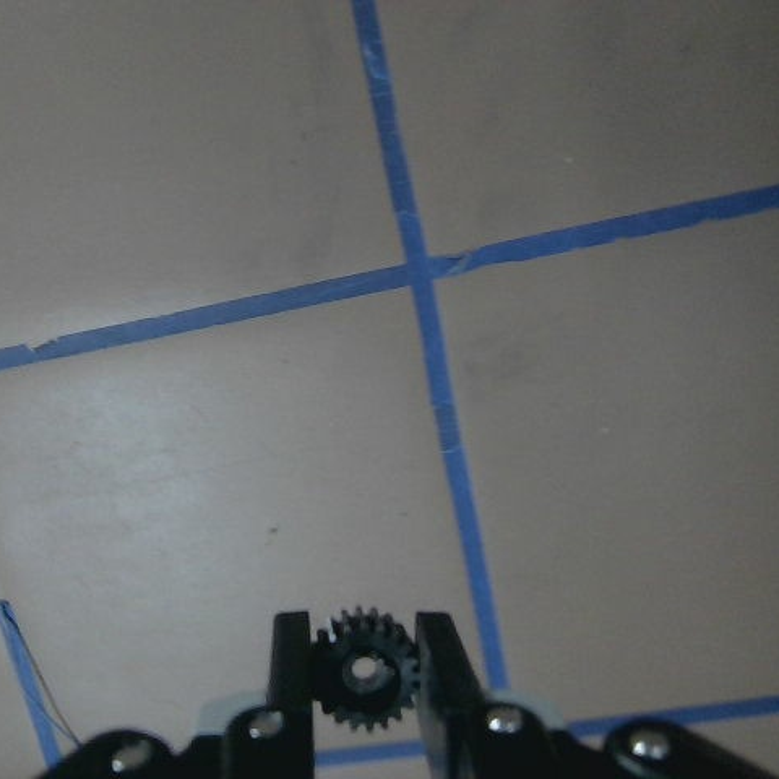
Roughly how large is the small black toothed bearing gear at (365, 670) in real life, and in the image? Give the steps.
True size ≈ 2.2 cm
Edge pixels: (365, 612), (365, 727)
Apparent size = 727 − 612 = 115 px
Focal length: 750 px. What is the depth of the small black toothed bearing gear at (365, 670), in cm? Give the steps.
Distance from the camera = focal length × true size ÷ apparent size = 750 × 2.2 ÷ 115 = 14.3 cm
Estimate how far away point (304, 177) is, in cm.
33.3
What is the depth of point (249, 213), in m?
0.339
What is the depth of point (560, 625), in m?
0.368
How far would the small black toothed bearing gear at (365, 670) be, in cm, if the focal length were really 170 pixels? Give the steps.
Distance from the camera = focal length × true size ÷ apparent size = 170 × 2.2 ÷ 115 = 3.3 cm
